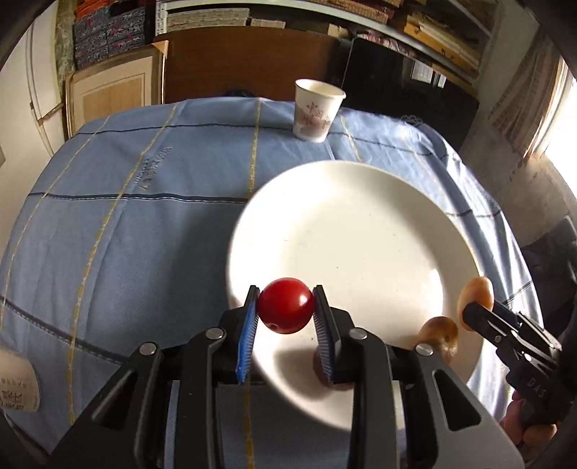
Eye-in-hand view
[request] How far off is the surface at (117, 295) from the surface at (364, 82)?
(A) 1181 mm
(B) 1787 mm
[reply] A
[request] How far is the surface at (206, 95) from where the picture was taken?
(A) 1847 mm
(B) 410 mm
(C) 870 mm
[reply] C
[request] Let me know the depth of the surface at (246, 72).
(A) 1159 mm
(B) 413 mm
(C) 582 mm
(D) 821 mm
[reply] D
